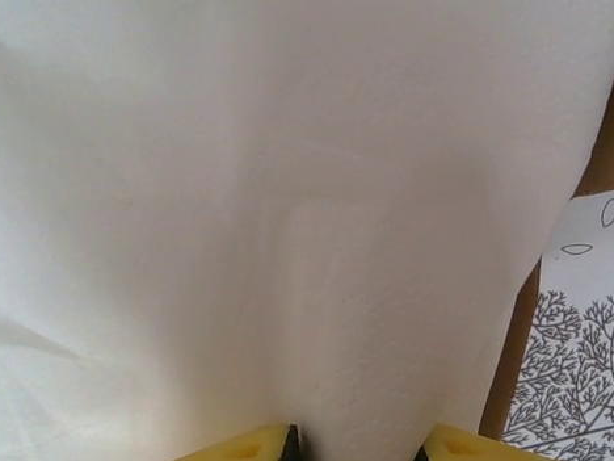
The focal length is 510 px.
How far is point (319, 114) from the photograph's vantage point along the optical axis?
113mm

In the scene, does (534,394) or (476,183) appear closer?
(476,183)

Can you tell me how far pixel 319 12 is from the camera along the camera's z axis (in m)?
0.12

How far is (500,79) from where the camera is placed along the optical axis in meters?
0.10

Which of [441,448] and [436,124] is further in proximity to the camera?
[436,124]

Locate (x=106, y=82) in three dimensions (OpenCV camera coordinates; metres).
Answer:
(-0.051, -0.038, 0.136)

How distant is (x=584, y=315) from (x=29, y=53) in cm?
15.6

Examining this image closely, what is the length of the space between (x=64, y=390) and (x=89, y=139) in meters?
0.07

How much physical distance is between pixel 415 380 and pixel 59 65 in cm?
11.8

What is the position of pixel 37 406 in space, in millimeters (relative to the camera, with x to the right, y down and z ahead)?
(-71, 46, 137)

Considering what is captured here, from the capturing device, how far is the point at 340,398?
3.35 inches

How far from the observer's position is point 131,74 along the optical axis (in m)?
0.14

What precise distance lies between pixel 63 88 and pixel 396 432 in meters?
0.12

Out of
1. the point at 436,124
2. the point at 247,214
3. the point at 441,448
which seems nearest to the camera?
the point at 441,448

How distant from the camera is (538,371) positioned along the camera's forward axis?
0.12m

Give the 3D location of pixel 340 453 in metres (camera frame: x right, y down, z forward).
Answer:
(0.006, 0.037, 0.084)

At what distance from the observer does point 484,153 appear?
0.10 metres

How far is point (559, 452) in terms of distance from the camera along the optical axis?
12.3cm

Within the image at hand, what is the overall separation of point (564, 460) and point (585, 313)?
0.04 metres

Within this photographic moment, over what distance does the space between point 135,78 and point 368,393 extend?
9.9cm

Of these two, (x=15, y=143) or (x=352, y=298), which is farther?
(x=15, y=143)

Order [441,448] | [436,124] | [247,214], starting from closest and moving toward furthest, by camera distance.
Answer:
[441,448] → [436,124] → [247,214]

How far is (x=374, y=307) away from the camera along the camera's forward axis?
0.09 meters
